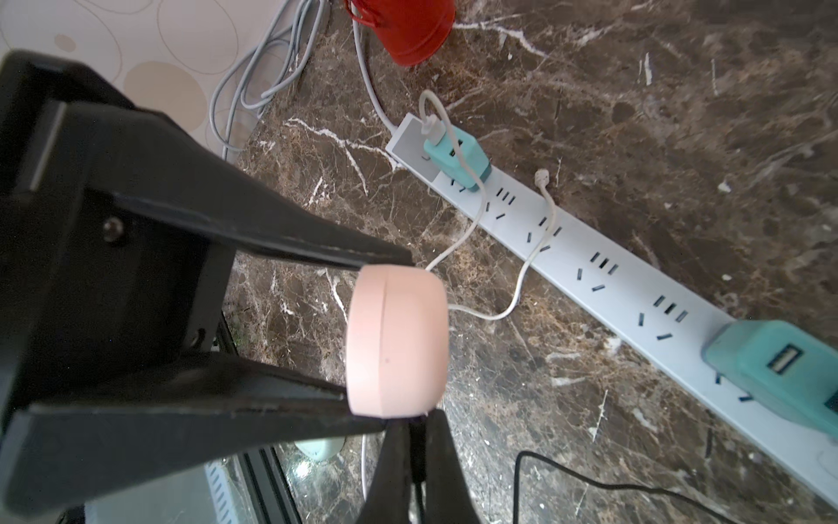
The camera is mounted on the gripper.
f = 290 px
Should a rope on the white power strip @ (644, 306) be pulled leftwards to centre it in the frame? Yes
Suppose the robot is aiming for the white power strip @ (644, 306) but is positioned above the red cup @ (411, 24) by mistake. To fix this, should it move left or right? Right
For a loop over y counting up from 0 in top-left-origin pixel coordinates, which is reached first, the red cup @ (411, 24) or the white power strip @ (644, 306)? The red cup
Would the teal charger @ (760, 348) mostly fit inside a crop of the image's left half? No
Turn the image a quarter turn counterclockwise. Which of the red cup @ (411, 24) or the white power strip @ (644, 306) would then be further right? The white power strip
